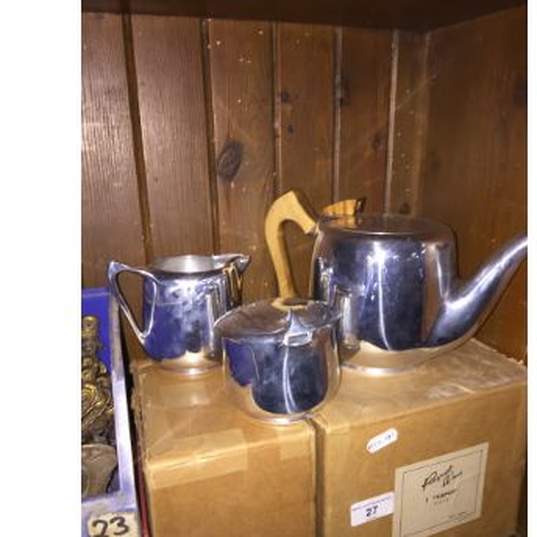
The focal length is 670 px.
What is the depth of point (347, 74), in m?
0.707
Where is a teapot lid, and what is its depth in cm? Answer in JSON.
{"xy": [389, 227], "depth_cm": 59.9}
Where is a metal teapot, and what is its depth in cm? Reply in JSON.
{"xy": [391, 281], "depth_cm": 57.0}
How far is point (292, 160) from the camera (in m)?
0.712
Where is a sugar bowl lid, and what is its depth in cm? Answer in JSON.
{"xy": [277, 320], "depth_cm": 53.2}
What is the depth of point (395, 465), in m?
0.561
